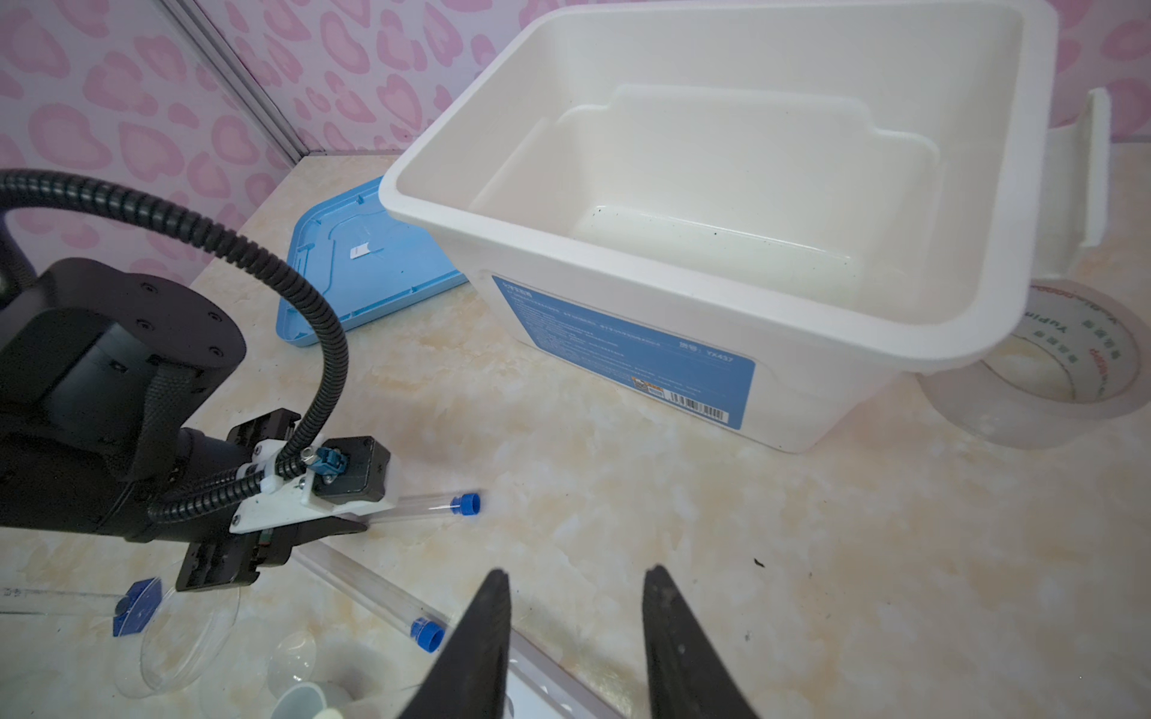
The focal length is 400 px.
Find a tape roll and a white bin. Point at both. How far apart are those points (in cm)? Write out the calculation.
Tape roll: pixel (1001, 400), depth ≈ 24.1 cm
White bin: pixel (729, 198), depth ≈ 36.9 cm
Difference across the image ≈ 19.7 cm
Depth difference = 36.9 − 24.1 = 12.8 cm
Distance = √(difference across the image² + depth difference²) = √(19.7² + 12.8²) = 23.5 cm
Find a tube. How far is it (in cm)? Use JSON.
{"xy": [377, 595], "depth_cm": 30.9}
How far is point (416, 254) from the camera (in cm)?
49.3
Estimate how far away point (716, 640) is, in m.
0.248
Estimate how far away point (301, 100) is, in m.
0.668
